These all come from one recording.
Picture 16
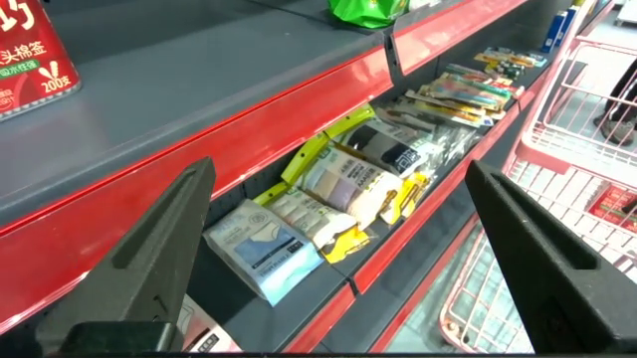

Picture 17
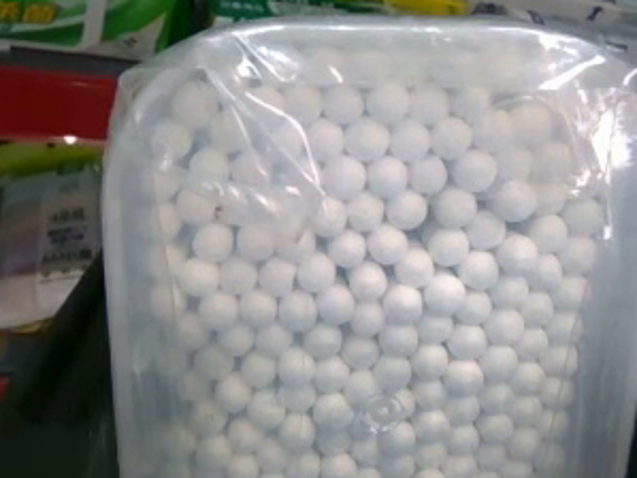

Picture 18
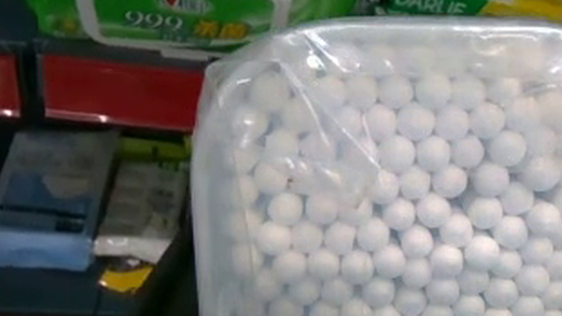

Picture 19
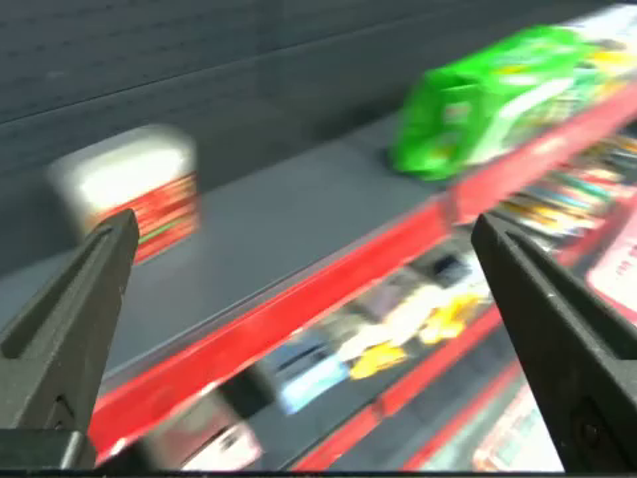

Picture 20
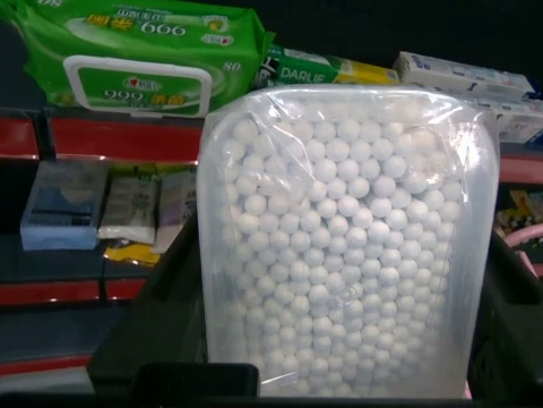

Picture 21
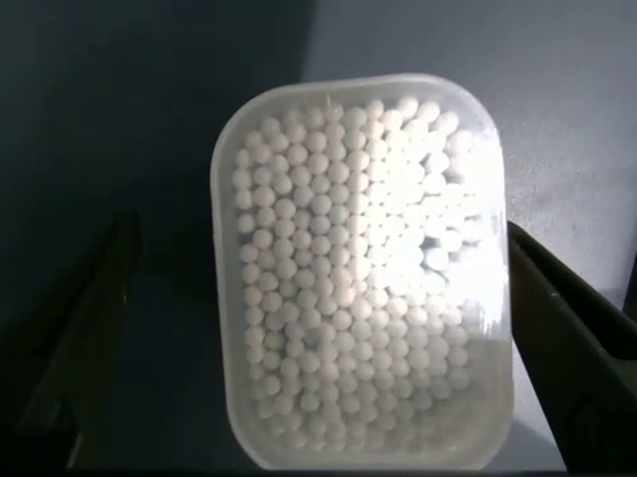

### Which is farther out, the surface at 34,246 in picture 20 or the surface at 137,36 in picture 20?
I'd go with the surface at 34,246 in picture 20.

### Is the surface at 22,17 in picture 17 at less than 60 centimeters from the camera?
Yep.

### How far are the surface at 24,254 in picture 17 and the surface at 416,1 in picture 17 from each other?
About 45.6 centimeters, straight-line.

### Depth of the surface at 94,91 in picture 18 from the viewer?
I'd estimate 39.6 centimeters.

